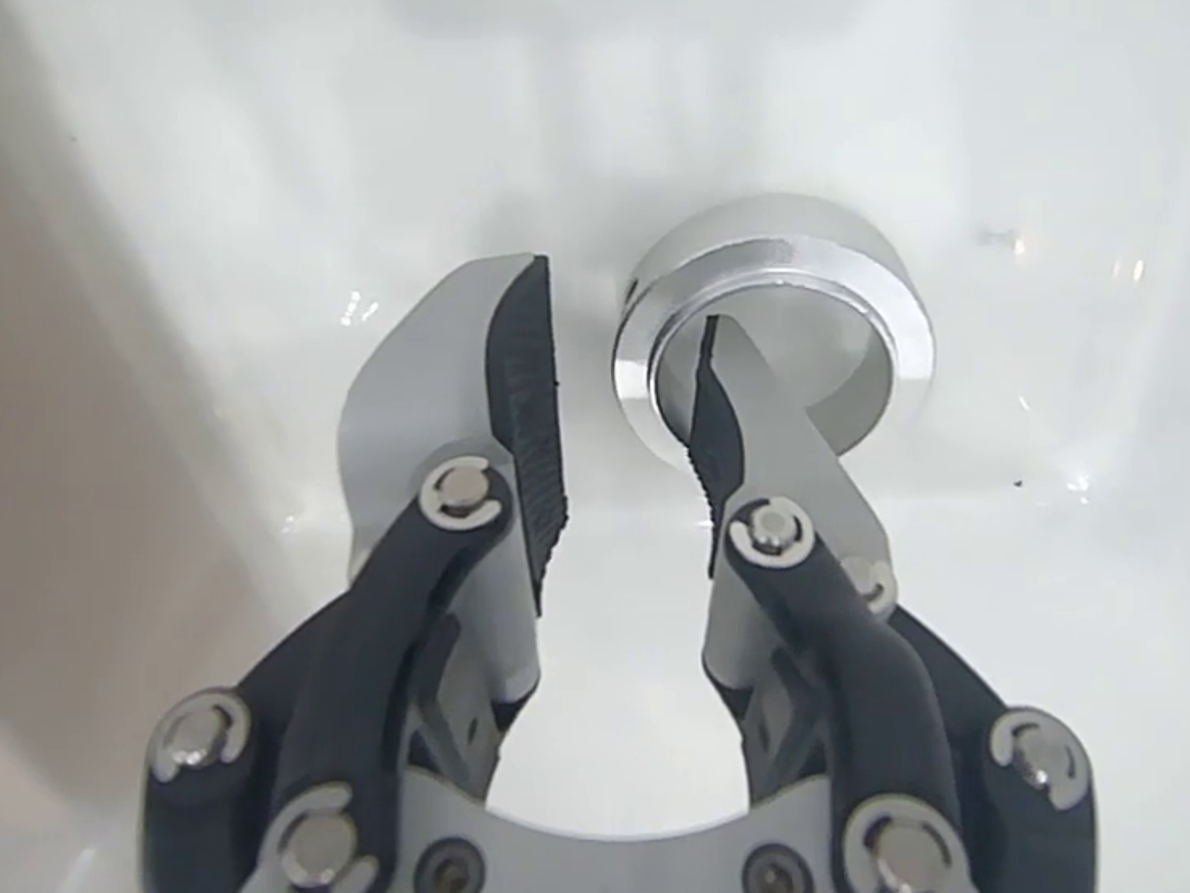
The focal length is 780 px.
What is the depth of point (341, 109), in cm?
11.5
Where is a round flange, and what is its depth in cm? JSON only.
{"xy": [805, 272], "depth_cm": 11.1}
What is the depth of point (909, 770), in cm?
6.6
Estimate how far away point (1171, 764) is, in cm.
11.2
